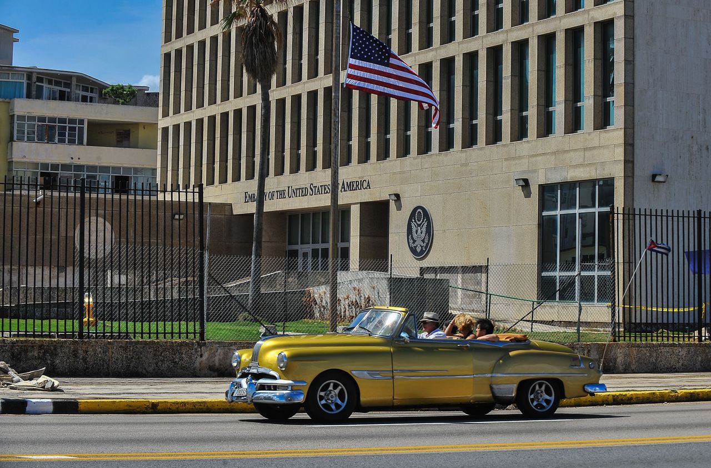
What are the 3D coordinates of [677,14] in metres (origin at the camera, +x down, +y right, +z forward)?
(-6.81, 10.00, 31.52)

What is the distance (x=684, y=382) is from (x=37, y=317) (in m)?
19.2

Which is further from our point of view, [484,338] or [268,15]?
[268,15]

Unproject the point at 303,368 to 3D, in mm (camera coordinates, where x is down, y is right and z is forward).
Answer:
(1553, -608, 11750)

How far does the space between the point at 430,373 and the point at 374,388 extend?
0.79 metres

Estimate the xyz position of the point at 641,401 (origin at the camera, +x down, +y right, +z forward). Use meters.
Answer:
(2.66, 4.55, 16.17)

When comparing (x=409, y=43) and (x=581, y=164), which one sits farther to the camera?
(x=409, y=43)

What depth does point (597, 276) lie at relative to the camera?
31688 millimetres

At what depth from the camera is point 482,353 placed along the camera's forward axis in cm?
1287

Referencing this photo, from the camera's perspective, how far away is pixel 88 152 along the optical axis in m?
70.1

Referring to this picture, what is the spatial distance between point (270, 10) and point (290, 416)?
3847cm

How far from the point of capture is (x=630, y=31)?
31.0m

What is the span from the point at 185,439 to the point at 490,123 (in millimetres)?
27321

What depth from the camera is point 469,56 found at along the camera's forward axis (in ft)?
122

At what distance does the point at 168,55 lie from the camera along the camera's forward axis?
5594 centimetres

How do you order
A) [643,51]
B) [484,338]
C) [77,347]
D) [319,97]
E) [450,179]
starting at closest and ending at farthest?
1. [484,338]
2. [77,347]
3. [643,51]
4. [450,179]
5. [319,97]

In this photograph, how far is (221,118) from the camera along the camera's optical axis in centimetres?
5053

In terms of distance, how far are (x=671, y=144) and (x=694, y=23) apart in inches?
154

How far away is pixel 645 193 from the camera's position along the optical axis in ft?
101

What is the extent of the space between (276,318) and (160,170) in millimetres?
26655

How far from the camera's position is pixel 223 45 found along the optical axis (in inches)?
1993

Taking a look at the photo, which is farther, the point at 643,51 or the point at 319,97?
the point at 319,97

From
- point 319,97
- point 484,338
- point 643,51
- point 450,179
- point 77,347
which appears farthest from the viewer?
point 319,97
